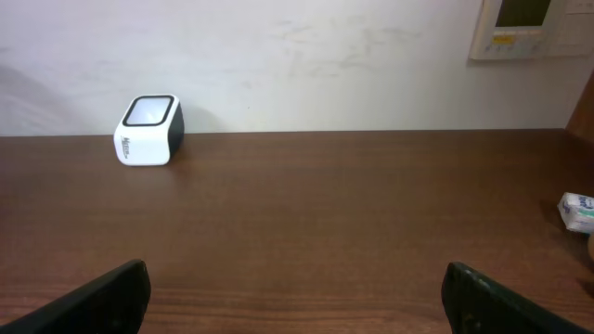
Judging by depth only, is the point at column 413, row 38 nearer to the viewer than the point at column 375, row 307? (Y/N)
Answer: N.
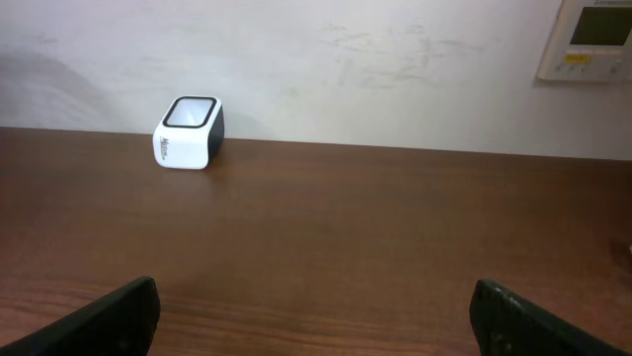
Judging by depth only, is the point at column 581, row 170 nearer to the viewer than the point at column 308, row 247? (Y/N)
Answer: N.
